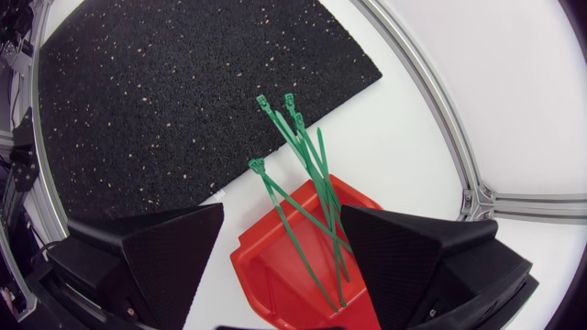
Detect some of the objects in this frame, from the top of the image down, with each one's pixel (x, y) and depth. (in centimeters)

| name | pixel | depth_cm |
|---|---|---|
| black speckled rubber mat | [147, 105] | 23.9 |
| red plastic bin | [276, 284] | 22.9 |

